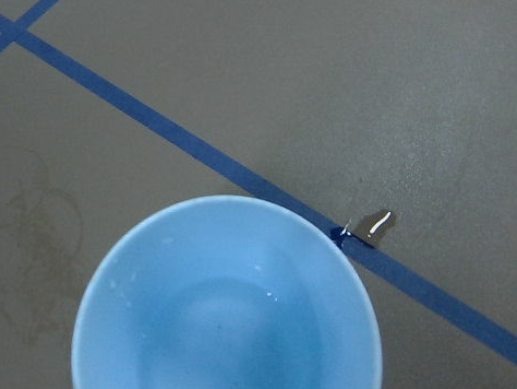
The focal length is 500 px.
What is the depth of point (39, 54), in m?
0.28
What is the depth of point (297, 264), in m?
0.16
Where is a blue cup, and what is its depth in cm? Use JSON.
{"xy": [224, 305], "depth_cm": 19.8}
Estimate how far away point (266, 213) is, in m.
0.14
